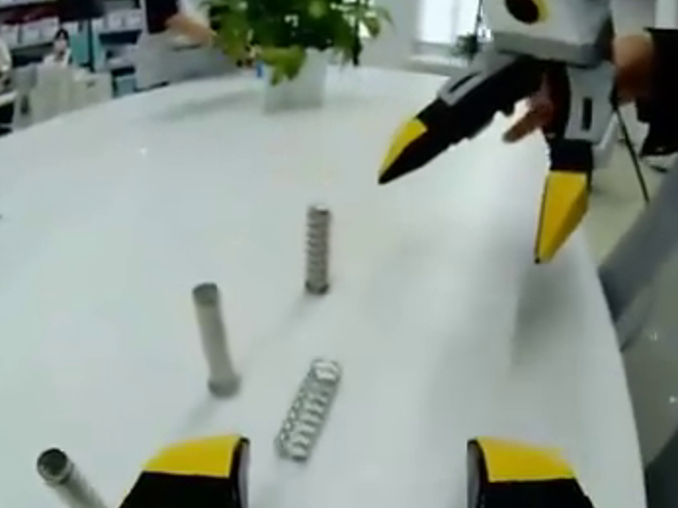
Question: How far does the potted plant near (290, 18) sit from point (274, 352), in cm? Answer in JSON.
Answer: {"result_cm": 74.7}

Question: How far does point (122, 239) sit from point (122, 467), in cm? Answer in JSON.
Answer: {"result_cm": 22.3}

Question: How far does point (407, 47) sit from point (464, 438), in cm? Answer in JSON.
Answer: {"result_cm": 513.0}

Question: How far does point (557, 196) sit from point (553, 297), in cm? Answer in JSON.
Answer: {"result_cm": 10.6}

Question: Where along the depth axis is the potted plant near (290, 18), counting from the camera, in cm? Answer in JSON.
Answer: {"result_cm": 73.9}

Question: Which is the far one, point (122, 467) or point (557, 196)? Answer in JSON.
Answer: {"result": "point (557, 196)"}

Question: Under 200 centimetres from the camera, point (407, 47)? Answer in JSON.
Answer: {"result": false}

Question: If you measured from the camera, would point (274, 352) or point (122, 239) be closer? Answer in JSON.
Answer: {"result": "point (274, 352)"}

